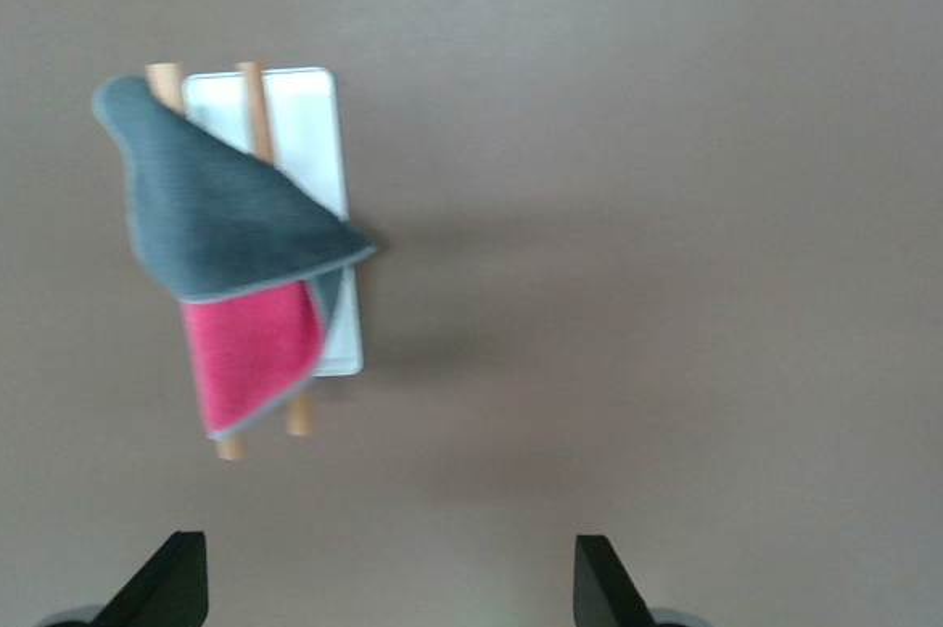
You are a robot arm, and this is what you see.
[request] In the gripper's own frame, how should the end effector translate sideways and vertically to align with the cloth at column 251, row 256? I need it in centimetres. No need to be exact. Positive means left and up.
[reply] [10, 8]
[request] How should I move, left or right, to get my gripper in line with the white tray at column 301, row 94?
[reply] left
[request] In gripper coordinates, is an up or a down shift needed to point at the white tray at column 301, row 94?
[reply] up
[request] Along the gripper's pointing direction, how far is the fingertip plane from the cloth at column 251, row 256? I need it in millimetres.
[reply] 212
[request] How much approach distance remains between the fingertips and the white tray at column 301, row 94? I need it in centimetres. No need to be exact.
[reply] 30
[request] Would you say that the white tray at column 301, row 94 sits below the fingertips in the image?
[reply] no
